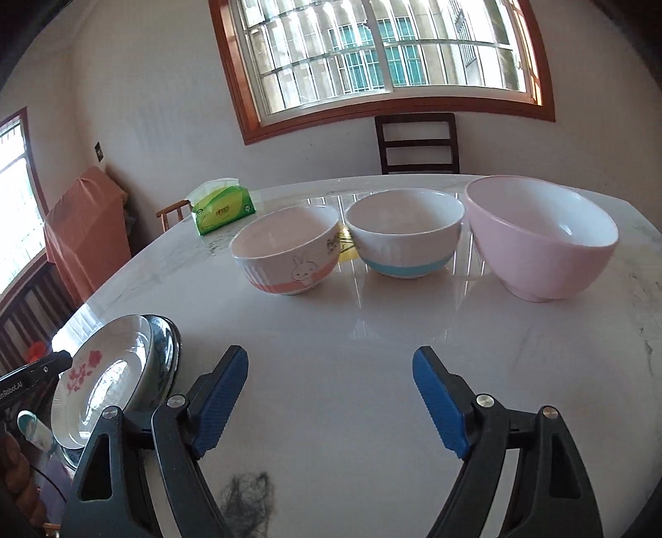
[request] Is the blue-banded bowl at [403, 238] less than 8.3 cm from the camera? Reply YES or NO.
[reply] NO.
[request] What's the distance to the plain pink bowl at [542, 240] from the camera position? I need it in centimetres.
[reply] 11 cm or so.
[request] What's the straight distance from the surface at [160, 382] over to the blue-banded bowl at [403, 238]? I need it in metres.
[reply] The distance is about 0.22 m.
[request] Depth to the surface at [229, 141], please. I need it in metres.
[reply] Looks like 1.17 m.
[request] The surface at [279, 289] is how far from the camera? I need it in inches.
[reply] 9 in or so.
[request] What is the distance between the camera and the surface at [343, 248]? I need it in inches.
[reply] Somewhere near 12 in.
